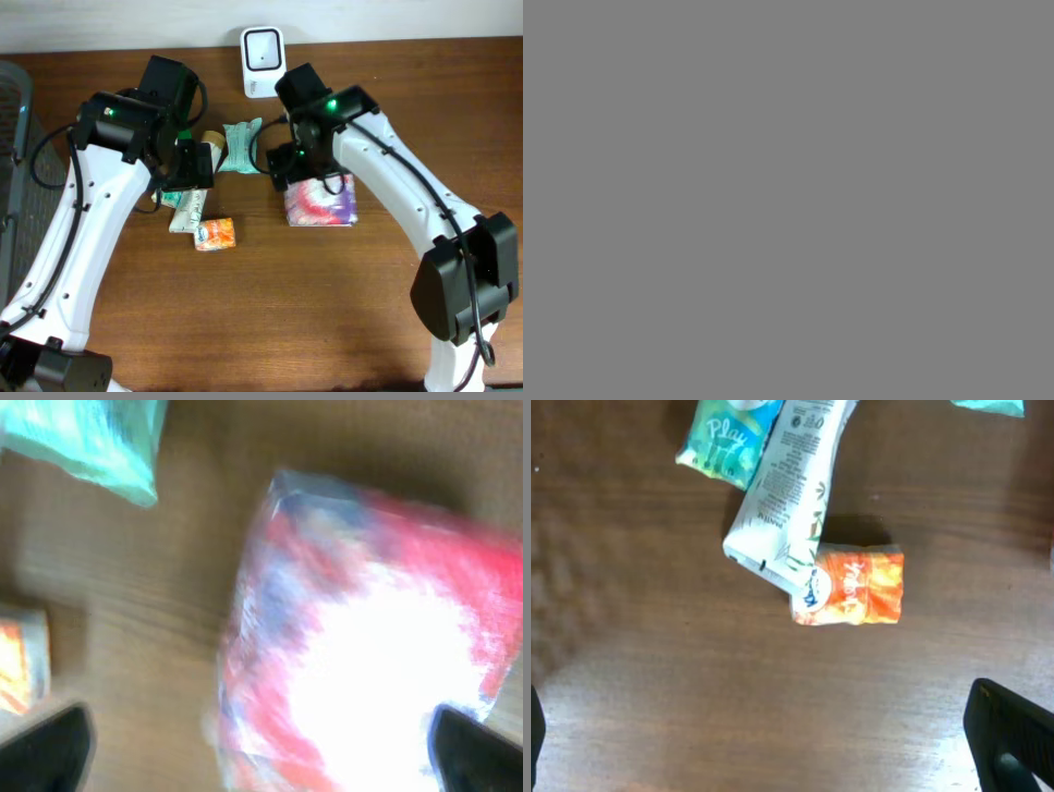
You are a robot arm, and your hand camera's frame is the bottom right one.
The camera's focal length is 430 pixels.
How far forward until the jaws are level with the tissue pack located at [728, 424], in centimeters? 20.6 cm
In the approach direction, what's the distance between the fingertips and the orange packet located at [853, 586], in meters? 0.181 m
